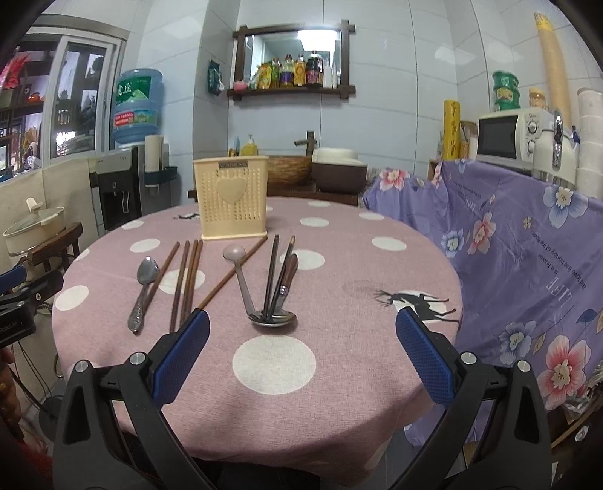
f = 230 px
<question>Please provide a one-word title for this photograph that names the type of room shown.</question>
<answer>Kitchen</answer>
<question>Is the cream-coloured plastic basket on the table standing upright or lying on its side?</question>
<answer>The cream-coloured basket is standing upright.</answer>
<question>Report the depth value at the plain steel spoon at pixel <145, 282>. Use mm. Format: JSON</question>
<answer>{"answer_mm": 269}</answer>
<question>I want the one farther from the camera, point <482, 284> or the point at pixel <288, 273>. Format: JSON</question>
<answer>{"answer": "point <482, 284>"}</answer>
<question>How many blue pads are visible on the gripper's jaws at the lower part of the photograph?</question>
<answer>There are two blue pads on the gripper's jaws.</answer>
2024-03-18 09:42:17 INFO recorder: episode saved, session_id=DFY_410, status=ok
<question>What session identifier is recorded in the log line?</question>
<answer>The session identifier recorded in the log line is DFY_410.</answer>
